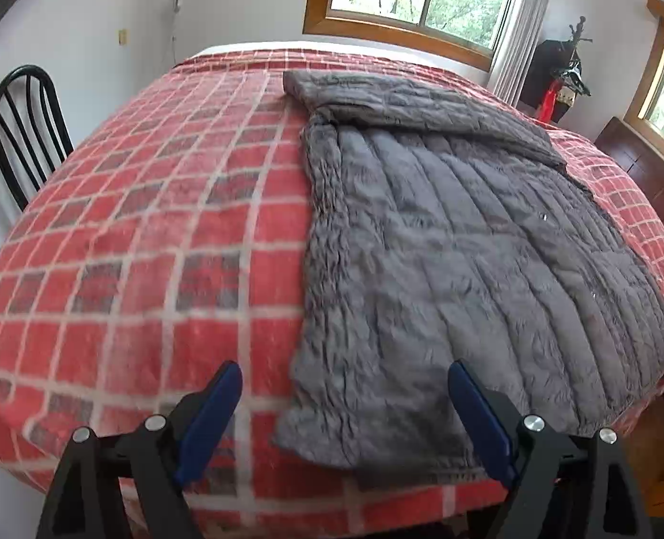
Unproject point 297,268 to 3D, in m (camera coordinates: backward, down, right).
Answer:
(-0.181, -0.001, -0.021)

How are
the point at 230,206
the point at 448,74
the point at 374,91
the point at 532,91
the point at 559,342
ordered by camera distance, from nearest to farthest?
the point at 559,342 → the point at 230,206 → the point at 374,91 → the point at 448,74 → the point at 532,91

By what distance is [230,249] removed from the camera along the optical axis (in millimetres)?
186

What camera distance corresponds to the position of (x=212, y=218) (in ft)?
0.68

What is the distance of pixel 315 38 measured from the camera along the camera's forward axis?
1514 mm

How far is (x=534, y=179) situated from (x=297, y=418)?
354mm

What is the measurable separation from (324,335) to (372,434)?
0.05 m

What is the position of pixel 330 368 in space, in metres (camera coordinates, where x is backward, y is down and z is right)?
(-0.119, 0.041, -0.001)

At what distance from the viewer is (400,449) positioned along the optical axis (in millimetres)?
99

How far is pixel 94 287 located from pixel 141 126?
31.2cm

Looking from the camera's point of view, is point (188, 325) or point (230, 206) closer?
point (188, 325)

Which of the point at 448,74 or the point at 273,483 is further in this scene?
the point at 448,74

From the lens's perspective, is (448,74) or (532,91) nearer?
(448,74)

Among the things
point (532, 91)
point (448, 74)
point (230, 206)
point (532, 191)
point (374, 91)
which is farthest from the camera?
point (532, 91)

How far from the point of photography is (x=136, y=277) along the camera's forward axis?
0.17 meters

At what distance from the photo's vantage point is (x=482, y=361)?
0.12 meters

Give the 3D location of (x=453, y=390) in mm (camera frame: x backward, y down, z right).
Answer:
(-100, 47, 47)

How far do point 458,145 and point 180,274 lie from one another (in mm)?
319

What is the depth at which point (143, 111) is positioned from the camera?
14.94 inches

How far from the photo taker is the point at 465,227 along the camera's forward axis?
7.56 inches

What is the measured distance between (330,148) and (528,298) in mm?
197

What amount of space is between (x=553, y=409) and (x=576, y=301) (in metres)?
0.09

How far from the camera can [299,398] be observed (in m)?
0.11
